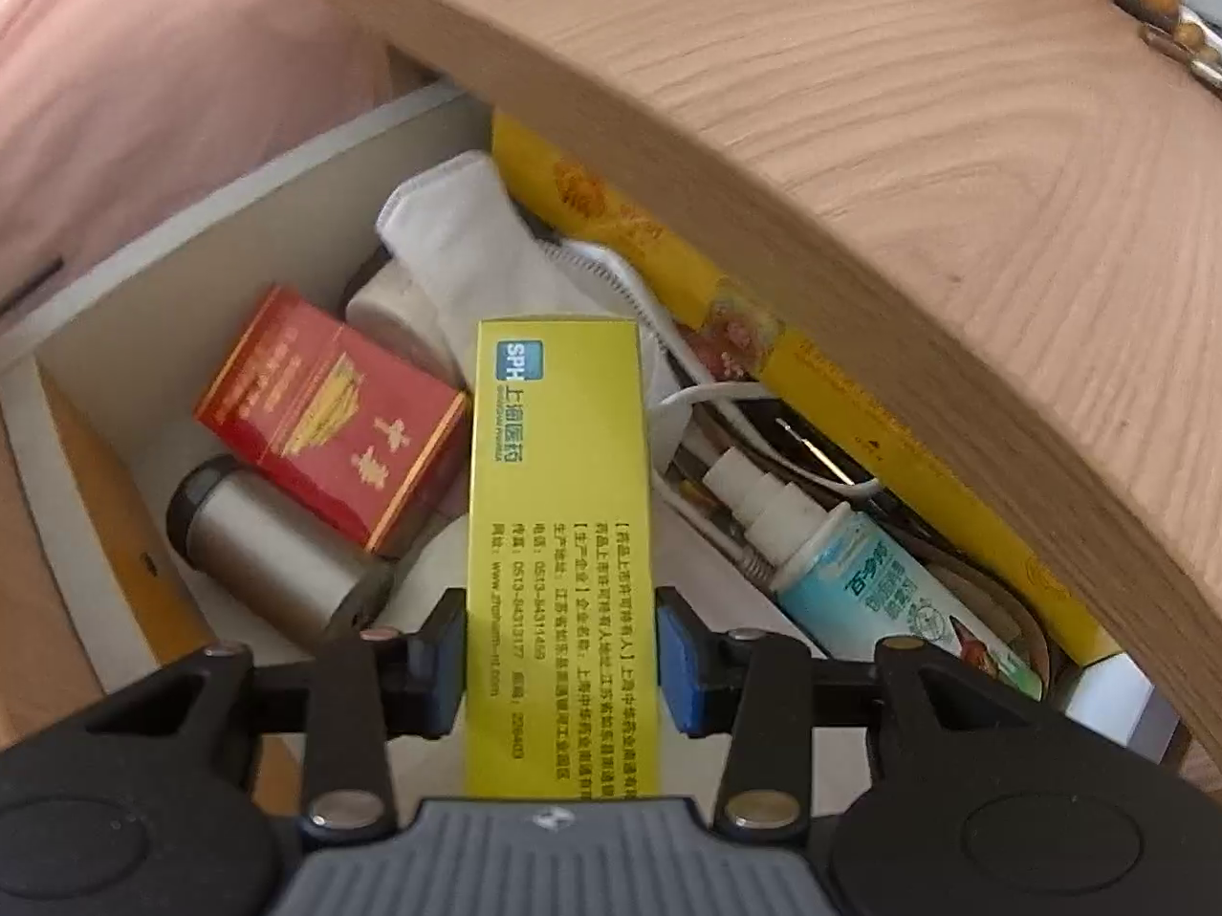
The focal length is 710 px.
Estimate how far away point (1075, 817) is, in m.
0.05
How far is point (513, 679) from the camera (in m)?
0.12
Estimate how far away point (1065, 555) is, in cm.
9.9
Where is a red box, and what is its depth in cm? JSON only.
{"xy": [335, 419], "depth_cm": 21.1}
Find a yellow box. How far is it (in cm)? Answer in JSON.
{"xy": [563, 717], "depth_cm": 12.2}
